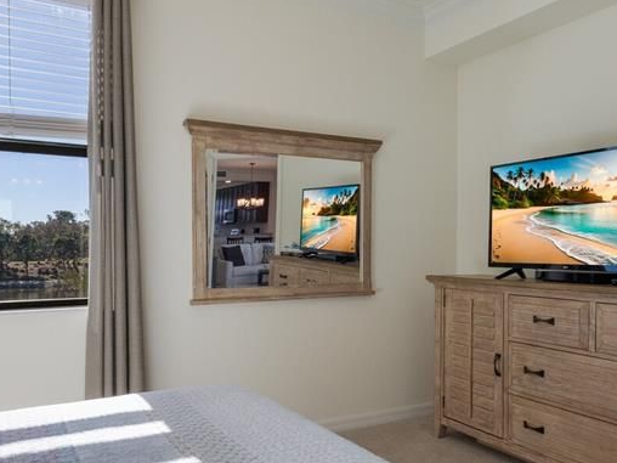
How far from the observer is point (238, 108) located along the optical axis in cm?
335

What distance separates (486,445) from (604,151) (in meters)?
1.69

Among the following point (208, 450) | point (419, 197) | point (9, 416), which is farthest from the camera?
point (419, 197)

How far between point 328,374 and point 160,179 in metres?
1.56

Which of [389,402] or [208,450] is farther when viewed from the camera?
[389,402]

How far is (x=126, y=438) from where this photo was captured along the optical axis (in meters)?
1.45

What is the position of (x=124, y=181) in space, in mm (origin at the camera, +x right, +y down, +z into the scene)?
(-889, -247, 2891)

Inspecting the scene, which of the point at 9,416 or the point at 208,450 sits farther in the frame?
the point at 9,416

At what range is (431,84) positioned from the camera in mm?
4065

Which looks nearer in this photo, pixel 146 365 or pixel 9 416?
pixel 9 416

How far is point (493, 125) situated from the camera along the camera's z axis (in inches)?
153

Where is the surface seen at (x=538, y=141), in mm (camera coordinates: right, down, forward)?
(1398, -550, 3564)

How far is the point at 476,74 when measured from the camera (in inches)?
158

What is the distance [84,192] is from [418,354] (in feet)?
7.74

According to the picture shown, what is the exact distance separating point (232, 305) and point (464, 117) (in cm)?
209

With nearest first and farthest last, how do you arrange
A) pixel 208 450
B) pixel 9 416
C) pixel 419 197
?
pixel 208 450
pixel 9 416
pixel 419 197

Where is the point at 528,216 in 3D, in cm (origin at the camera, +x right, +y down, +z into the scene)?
(118, -8, 316)

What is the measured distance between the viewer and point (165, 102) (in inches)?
123

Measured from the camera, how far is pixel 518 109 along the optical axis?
3.70 meters

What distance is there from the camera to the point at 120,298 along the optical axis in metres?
2.87

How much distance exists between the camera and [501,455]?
326 cm

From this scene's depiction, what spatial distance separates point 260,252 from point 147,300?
2.29 feet

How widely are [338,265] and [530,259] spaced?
1136mm
